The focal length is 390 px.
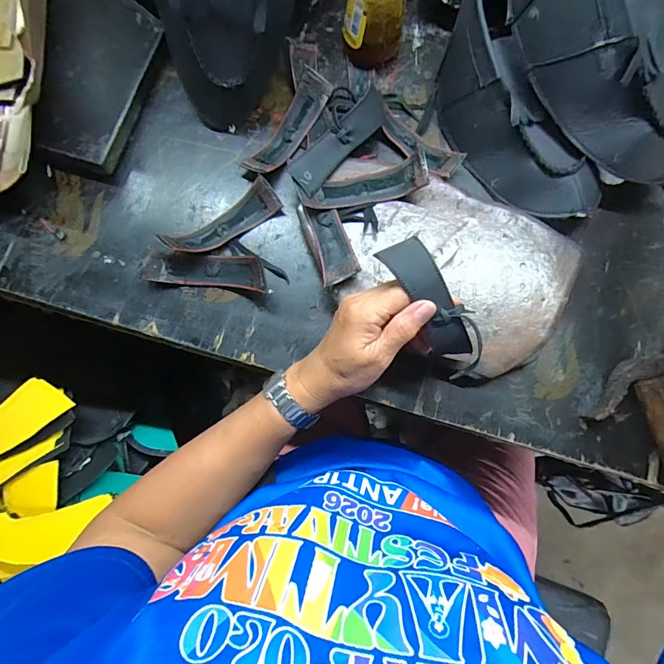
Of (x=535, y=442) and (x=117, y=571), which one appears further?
(x=535, y=442)

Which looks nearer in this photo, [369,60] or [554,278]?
[554,278]

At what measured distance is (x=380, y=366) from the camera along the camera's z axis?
30.5 centimetres

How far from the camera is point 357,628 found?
0.197m

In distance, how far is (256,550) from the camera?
22.7 cm

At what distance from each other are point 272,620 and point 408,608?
0.072m

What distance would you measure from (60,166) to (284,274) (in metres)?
0.252

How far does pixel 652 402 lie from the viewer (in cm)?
34.7

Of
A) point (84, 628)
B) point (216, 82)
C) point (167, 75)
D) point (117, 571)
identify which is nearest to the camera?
point (84, 628)

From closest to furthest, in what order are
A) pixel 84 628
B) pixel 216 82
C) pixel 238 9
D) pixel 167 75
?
pixel 84 628 < pixel 238 9 < pixel 216 82 < pixel 167 75

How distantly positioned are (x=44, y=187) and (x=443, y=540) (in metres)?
0.486

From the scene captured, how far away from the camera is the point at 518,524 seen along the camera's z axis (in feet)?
1.577

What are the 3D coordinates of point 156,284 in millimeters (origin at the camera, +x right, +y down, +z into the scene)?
(-175, -47, 386)

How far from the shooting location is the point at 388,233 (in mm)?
381

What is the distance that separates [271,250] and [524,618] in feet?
1.126

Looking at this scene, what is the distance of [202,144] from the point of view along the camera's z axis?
0.414m

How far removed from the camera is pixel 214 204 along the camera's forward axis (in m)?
0.403

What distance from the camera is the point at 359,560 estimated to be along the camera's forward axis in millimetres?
236

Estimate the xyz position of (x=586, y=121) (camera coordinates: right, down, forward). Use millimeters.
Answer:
(237, -196, 361)

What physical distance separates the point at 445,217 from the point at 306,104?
0.630 ft

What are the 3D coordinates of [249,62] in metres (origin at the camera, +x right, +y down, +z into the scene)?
(-0.078, -0.255, 0.368)

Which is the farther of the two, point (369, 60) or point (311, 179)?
point (369, 60)

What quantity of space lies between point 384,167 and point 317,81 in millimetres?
121
